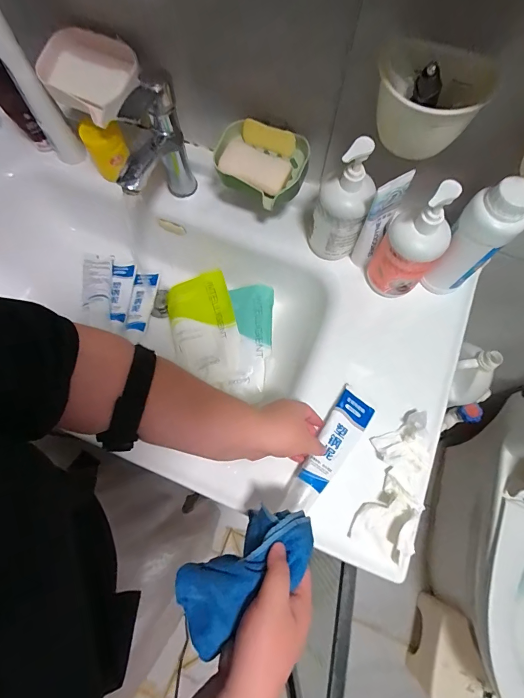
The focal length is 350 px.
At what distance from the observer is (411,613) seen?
1.040 m

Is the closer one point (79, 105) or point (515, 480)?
point (79, 105)

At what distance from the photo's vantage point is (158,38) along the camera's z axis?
1.539 ft

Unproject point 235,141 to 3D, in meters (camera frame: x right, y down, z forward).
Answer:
(-0.039, -0.303, 0.506)

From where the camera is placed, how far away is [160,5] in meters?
0.419

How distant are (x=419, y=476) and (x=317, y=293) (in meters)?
0.332

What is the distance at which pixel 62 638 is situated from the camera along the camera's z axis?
1.122 ft

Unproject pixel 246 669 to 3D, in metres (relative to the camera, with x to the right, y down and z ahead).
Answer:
(-0.011, 0.238, 0.258)

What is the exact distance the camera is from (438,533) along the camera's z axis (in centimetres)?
104.0

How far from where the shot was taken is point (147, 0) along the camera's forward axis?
409 millimetres

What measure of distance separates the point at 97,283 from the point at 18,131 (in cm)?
28.5

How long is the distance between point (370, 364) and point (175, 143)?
0.458m

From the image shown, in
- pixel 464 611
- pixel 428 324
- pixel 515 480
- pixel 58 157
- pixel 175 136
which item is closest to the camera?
pixel 175 136

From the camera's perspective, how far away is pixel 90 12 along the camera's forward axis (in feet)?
1.925

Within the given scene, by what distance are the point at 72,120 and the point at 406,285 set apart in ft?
1.837

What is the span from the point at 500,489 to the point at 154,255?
0.928m

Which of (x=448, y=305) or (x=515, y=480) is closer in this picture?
(x=448, y=305)

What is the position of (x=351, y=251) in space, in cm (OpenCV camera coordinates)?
(14.4, -15.6, 55.7)

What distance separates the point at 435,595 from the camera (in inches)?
40.55

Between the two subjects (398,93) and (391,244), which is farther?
(391,244)

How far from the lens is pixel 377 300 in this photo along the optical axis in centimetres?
57.5

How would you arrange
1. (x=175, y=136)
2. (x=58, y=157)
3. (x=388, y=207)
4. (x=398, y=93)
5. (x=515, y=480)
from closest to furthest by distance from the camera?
(x=398, y=93) → (x=388, y=207) → (x=175, y=136) → (x=58, y=157) → (x=515, y=480)

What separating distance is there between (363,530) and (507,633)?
67.4cm
